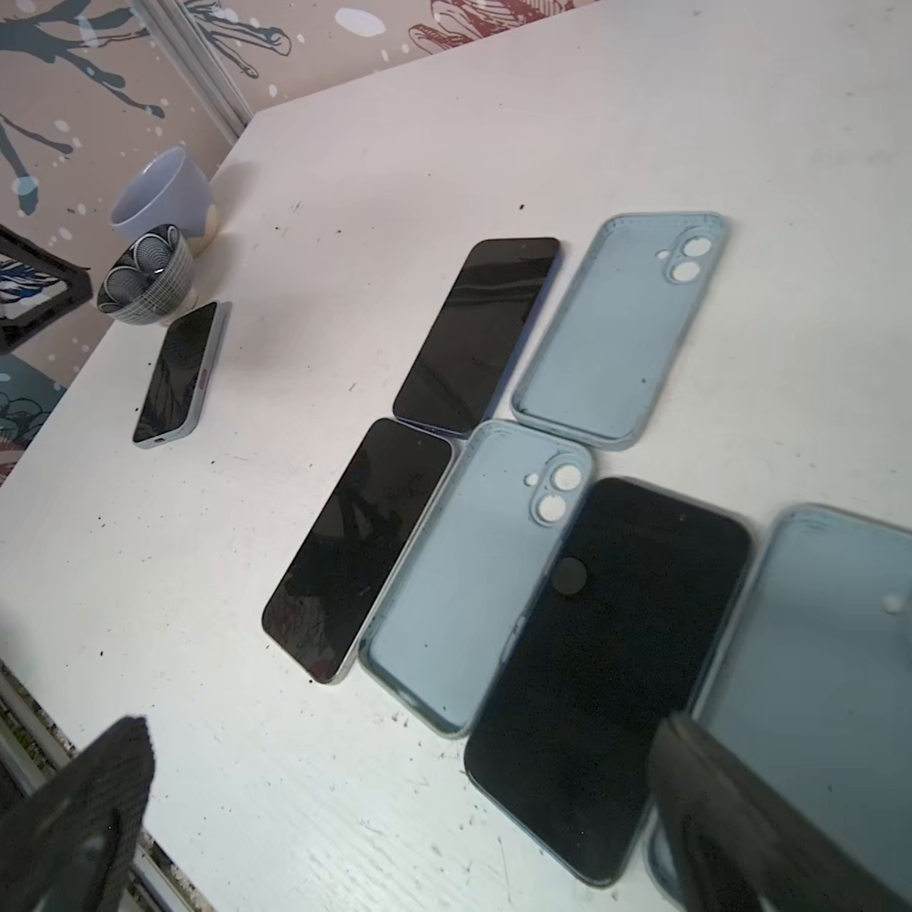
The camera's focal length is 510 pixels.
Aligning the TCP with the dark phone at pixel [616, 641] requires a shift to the right.
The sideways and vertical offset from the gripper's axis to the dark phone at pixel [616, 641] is 94 millimeters right and 83 millimeters down.
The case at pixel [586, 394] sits 234 millimeters from the gripper's fingertips.
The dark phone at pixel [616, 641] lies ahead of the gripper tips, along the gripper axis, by 101 millimeters.
